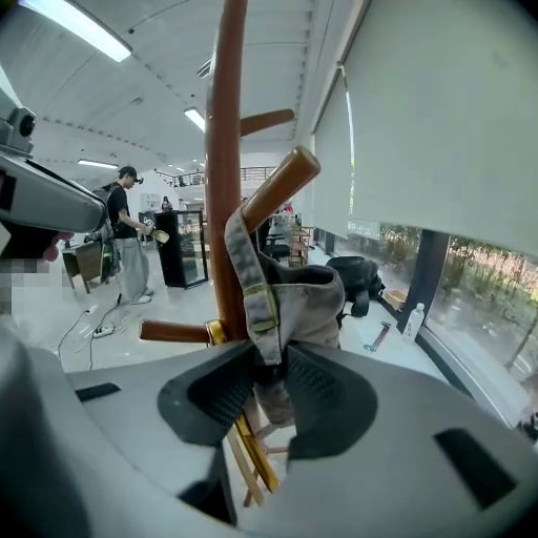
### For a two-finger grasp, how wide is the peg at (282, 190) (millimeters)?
17mm wide.

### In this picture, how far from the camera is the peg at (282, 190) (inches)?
3.3in from the camera.

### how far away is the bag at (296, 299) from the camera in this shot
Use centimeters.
Depth: 9.0cm.

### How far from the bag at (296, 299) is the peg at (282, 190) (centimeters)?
~6.3cm

